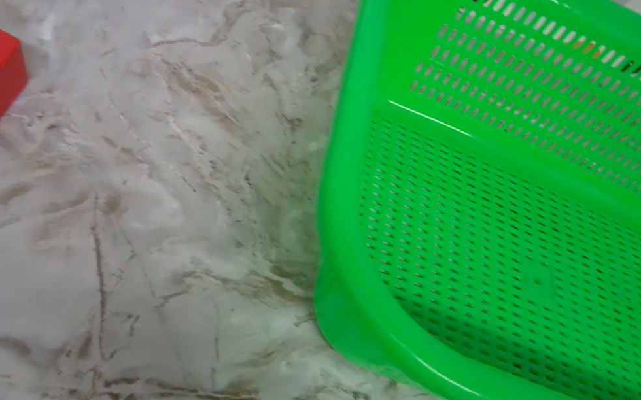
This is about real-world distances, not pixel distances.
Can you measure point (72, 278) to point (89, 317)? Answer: roughly 0.021 metres
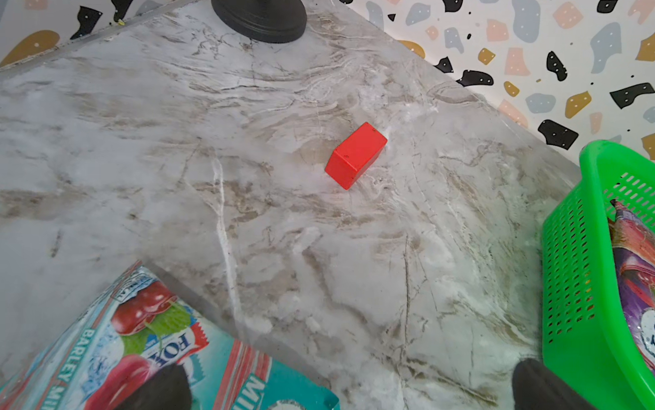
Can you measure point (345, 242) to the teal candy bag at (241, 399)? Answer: roughly 0.131 metres
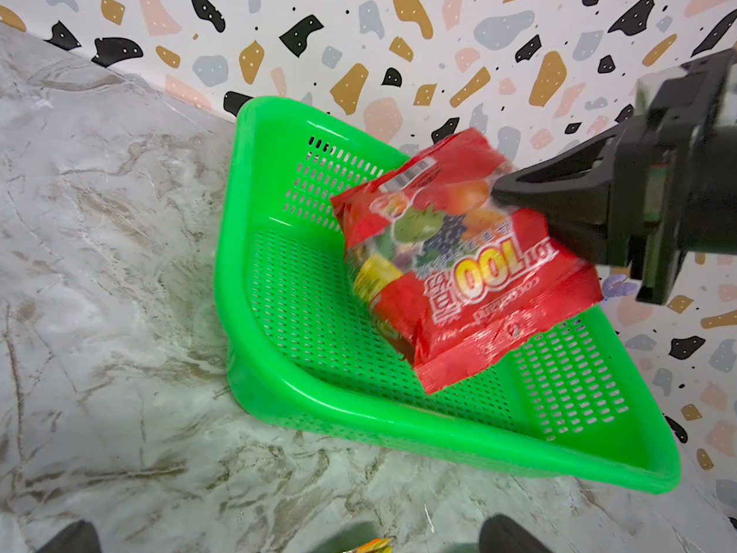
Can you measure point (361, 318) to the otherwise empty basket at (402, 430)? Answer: roughly 0.172 metres
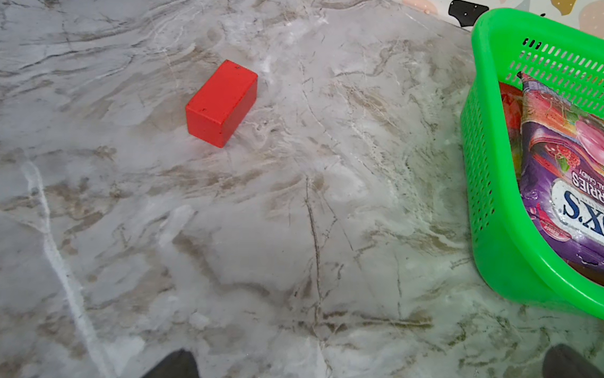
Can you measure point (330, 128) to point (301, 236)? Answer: roughly 0.099 metres
